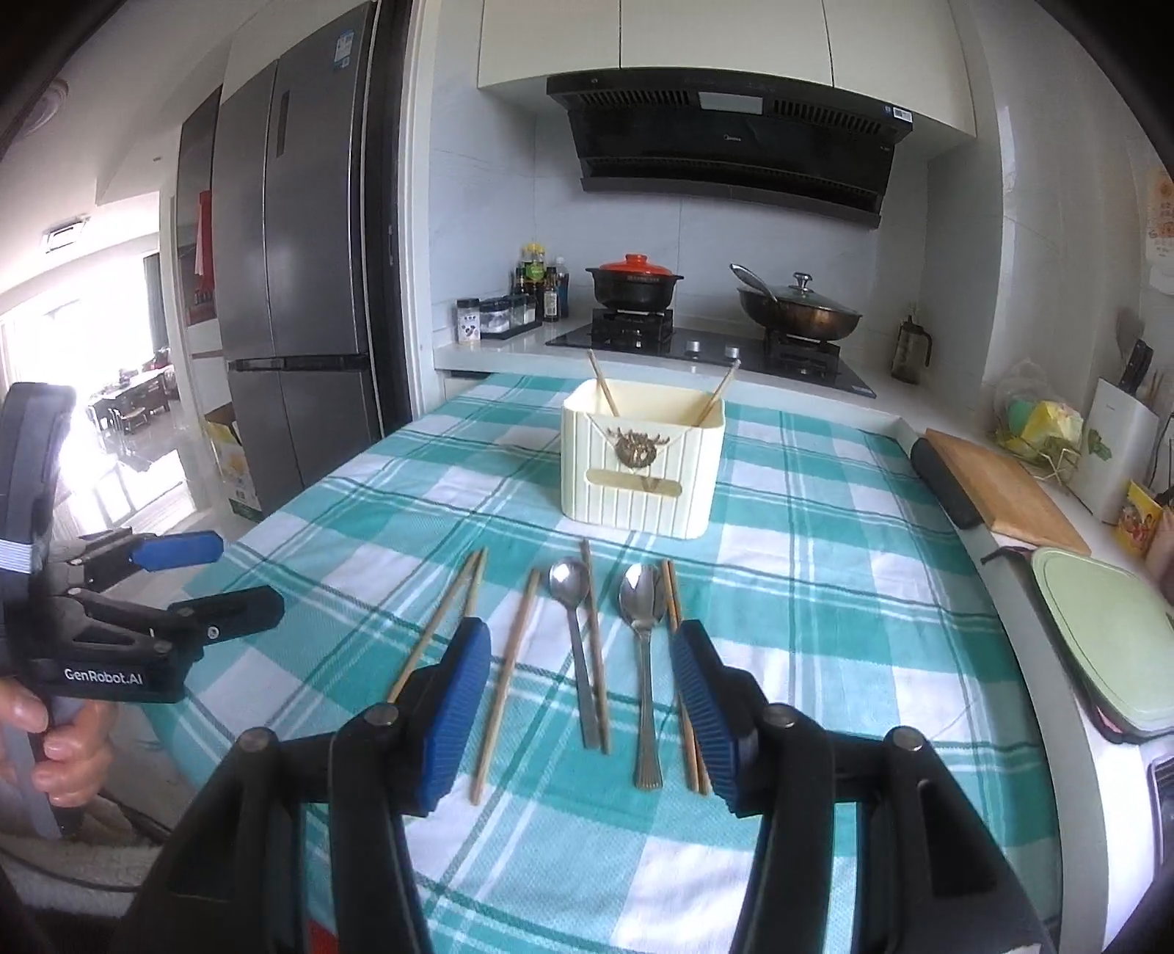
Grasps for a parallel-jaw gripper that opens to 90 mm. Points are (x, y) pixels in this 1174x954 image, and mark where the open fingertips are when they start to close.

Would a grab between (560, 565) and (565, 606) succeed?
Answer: Yes

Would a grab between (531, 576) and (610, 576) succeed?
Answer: Yes

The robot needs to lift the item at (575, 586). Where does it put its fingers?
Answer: [[540, 583], [599, 576]]

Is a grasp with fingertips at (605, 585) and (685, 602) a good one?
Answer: Yes

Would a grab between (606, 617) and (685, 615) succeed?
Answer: No

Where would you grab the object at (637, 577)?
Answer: [[603, 601], [679, 596]]

